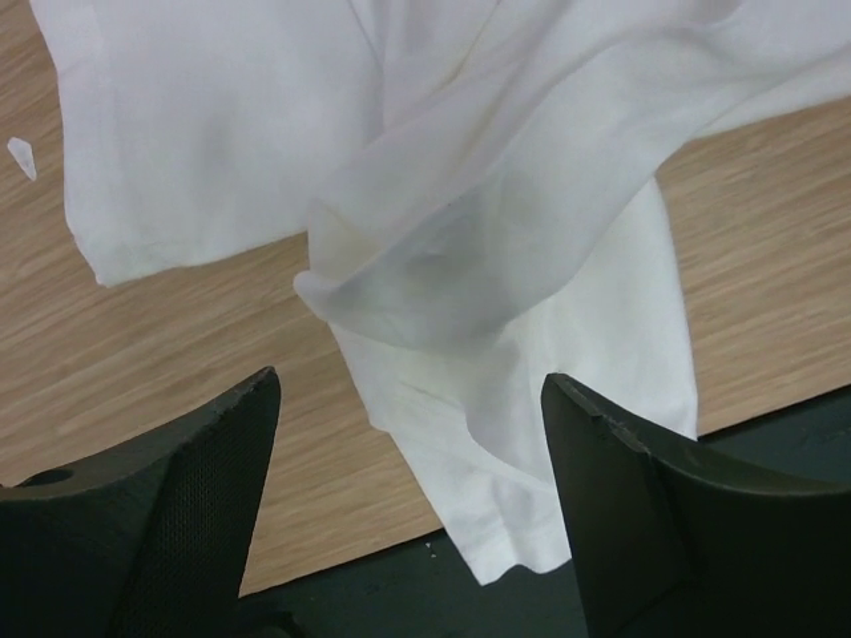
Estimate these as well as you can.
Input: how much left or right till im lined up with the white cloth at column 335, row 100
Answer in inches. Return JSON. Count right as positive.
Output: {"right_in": -1.1}
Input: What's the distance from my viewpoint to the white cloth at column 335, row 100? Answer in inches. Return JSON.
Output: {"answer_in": 7.4}
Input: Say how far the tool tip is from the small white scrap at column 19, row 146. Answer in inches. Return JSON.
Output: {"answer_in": 7.2}
